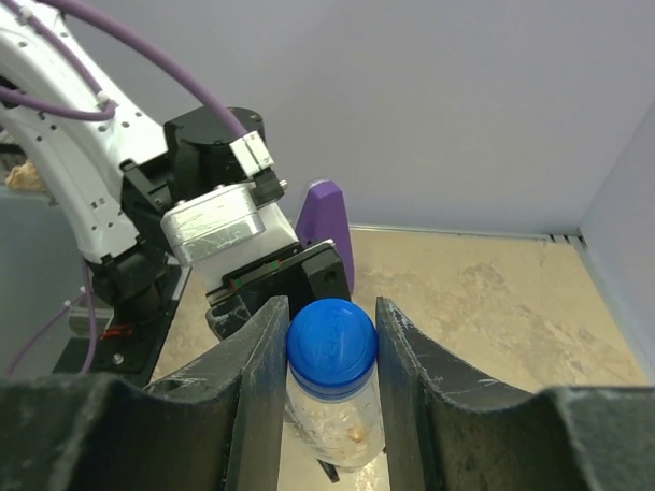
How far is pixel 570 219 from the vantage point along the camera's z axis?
849 mm

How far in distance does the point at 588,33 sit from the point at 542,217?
0.349 metres

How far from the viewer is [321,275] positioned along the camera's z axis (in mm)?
233

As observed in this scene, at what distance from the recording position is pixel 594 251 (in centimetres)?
79.2

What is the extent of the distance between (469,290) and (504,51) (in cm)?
38.1

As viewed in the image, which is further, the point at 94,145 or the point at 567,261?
the point at 567,261

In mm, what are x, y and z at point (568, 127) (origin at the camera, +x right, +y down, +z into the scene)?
(415, -204, 718)

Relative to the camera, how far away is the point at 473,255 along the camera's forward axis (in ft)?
2.539

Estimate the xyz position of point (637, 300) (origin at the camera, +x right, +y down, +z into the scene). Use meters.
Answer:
(0.510, 0.090, 0.675)

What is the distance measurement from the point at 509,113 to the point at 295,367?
27.91 inches

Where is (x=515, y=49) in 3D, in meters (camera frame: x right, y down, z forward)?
(0.286, -0.298, 0.639)

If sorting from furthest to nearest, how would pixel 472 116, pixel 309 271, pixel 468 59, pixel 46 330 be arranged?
pixel 472 116, pixel 468 59, pixel 46 330, pixel 309 271

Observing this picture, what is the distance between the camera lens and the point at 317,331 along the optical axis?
131 mm

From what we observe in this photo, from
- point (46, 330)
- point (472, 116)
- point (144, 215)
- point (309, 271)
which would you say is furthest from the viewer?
point (472, 116)

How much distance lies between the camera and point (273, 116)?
0.733 metres

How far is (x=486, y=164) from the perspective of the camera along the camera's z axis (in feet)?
2.544

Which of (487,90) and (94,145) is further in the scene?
(487,90)

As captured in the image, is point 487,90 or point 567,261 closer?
point 487,90

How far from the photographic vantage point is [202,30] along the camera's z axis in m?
0.646

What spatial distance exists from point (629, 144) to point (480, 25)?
35.6 cm

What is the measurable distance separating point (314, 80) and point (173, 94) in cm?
23.7

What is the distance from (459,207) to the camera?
844 mm

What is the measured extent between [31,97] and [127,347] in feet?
1.153
